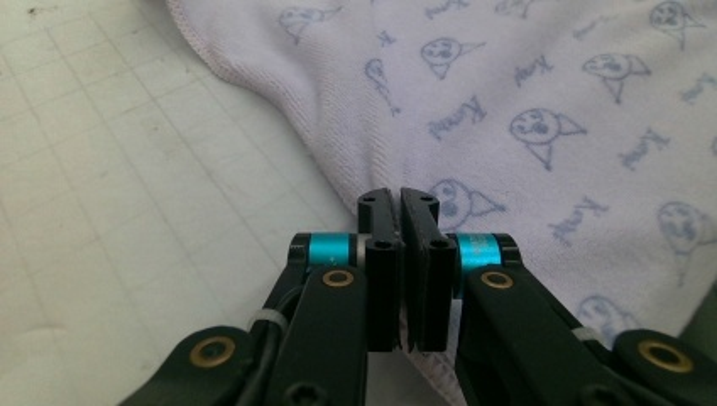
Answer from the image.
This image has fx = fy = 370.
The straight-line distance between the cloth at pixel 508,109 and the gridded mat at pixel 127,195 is 149 millimeters.
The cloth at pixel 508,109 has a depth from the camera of 152 millimeters.
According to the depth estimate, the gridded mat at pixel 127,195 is 126 millimeters from the camera.
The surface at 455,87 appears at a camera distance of 157 millimeters.
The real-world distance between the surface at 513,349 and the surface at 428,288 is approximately 24 millimeters.
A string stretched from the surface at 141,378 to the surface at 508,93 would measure 167 millimeters.
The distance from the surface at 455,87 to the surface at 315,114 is 64 millimeters.
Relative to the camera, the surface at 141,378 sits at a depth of 97 millimeters.
